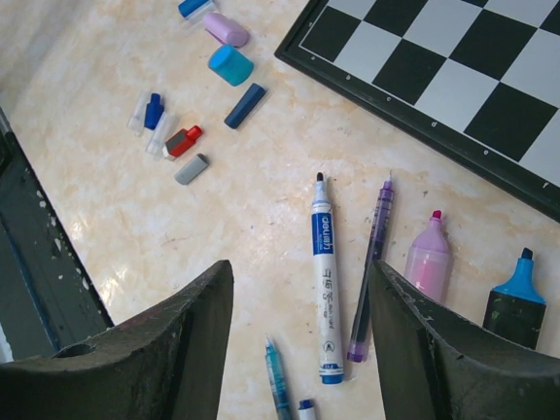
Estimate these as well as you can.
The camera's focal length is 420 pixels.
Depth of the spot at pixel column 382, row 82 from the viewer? 27.0 centimeters from the camera.
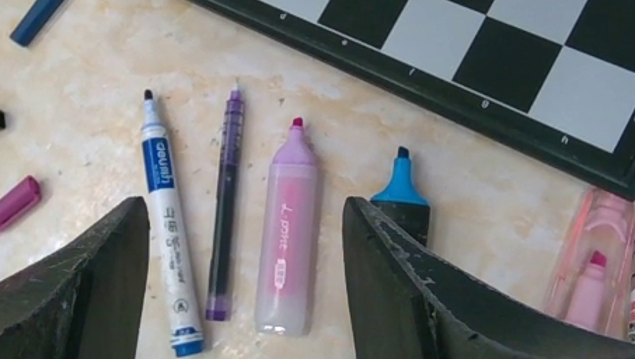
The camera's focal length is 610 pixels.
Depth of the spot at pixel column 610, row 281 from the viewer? 26.2 centimeters from the camera.
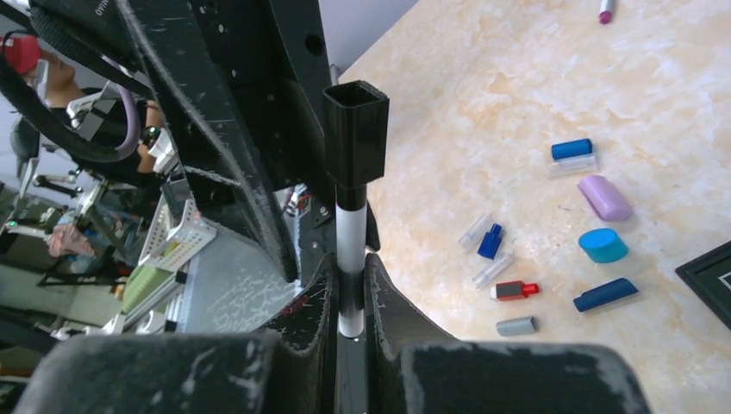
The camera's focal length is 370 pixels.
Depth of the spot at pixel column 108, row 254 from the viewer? 299.3 centimeters from the camera.
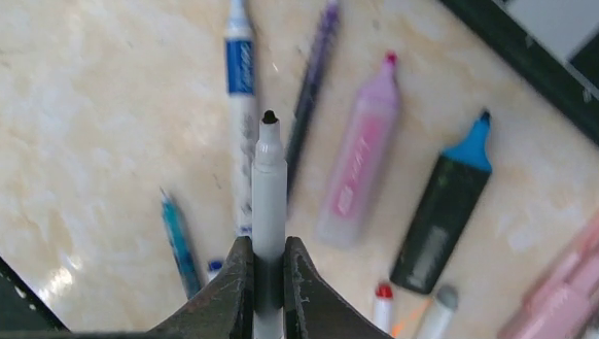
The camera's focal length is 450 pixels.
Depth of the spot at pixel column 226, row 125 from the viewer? 24.3 centimeters from the camera.
